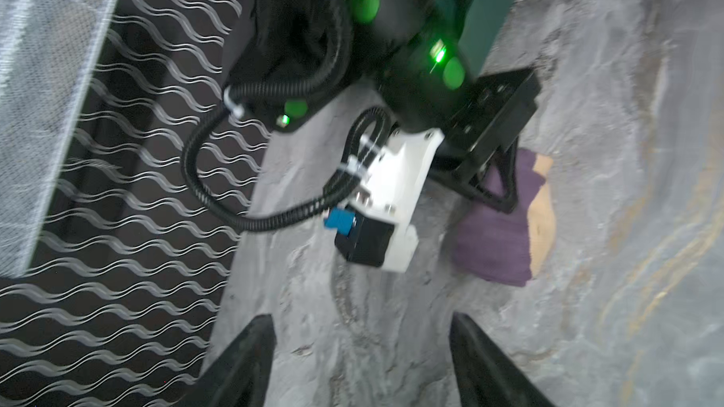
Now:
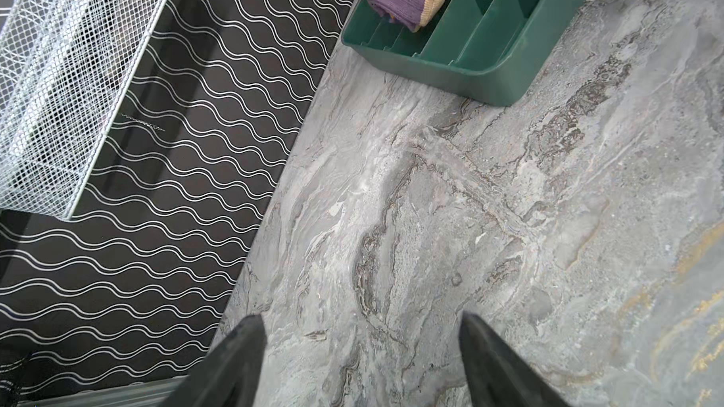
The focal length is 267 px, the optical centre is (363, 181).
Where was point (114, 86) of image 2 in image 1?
[58, 128]
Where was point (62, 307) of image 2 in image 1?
[27, 368]
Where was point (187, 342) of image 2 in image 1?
[174, 378]
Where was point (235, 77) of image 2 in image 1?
[190, 101]
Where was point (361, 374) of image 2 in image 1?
[348, 382]
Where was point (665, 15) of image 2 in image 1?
[581, 11]
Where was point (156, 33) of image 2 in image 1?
[100, 65]
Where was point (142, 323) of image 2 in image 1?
[121, 367]
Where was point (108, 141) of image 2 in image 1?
[60, 185]
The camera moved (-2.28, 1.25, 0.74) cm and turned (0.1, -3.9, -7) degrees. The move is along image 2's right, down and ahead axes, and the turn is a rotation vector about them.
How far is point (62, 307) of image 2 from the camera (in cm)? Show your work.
In image 1: (27, 368)
Lens distortion: small, but non-square pixels can throw off triangulation
Estimated depth ≈ 46.9 cm
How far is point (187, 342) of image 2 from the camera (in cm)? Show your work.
In image 1: (174, 378)
Lens distortion: small, but non-square pixels can throw off triangulation
Estimated depth ≈ 61.8 cm
